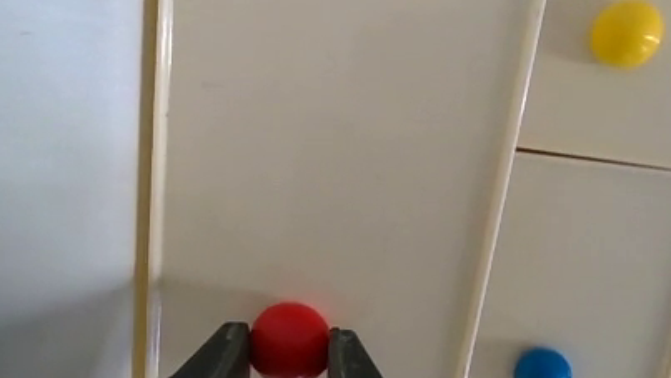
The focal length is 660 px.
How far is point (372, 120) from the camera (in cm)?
13.2
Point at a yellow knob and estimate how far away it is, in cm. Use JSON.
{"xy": [626, 32], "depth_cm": 18.9}
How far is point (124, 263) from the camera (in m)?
0.142
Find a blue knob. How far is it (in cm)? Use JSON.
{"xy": [541, 373], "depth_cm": 22.4}
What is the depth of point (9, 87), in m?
0.089
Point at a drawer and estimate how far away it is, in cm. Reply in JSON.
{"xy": [340, 114], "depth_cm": 13.3}
